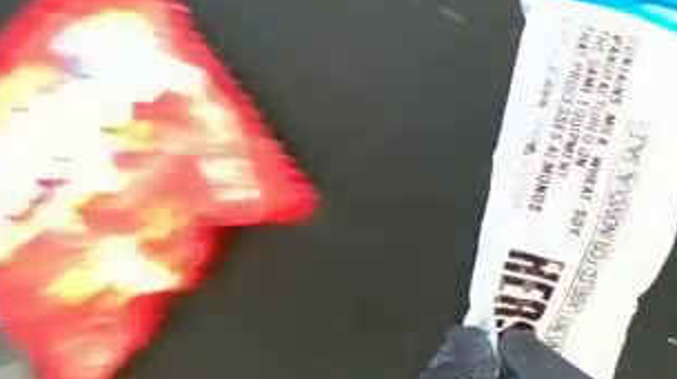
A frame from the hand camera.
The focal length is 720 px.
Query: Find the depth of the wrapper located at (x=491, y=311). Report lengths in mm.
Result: 113 millimeters
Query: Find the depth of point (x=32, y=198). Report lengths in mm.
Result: 158 millimeters
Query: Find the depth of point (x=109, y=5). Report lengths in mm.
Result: 161 millimeters
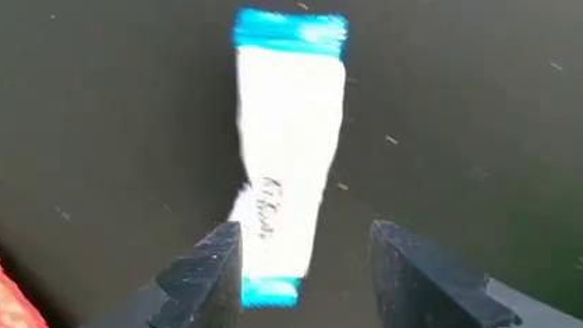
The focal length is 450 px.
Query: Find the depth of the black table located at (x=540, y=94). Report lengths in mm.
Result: 151 millimeters
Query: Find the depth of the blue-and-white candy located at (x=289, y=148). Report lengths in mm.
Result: 135 millimeters
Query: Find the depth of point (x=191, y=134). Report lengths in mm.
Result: 150 millimeters
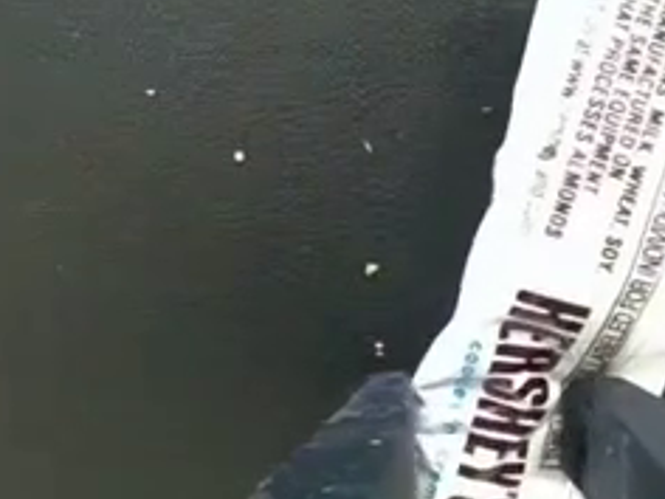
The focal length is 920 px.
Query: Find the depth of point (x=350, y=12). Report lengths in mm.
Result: 112 millimeters
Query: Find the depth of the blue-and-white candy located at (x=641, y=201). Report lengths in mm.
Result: 87 millimeters
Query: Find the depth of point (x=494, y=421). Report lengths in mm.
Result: 95 millimeters
